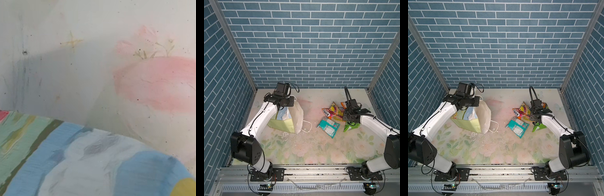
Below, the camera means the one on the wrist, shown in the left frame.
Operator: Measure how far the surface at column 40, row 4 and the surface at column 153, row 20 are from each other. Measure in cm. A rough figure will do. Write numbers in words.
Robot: sixteen centimetres
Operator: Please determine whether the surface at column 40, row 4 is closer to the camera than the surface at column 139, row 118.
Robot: no
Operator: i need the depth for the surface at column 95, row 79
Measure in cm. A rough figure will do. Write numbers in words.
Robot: thirty-six centimetres
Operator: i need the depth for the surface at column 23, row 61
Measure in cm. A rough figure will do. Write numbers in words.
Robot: thirty-seven centimetres
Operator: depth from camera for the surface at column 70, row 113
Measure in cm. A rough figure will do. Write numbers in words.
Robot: thirty-four centimetres
